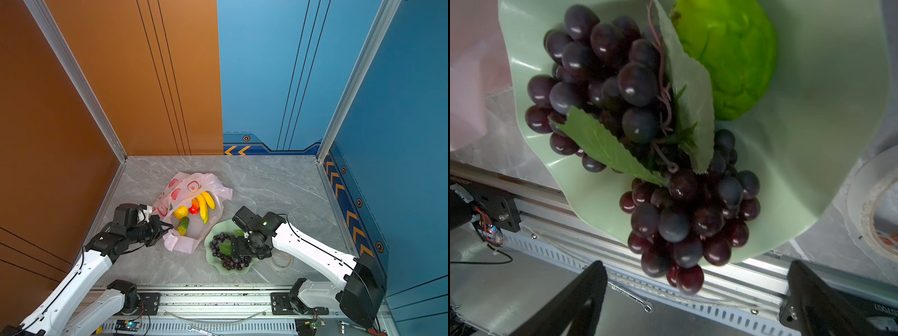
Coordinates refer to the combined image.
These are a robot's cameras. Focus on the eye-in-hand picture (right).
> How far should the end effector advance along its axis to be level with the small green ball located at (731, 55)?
4 centimetres
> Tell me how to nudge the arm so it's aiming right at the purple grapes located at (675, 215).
1 centimetre to the left, then 2 centimetres up
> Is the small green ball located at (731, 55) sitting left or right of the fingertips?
right
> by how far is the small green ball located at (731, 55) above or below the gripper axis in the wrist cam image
9 centimetres up
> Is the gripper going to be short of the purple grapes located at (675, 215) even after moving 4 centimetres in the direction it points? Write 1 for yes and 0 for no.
0
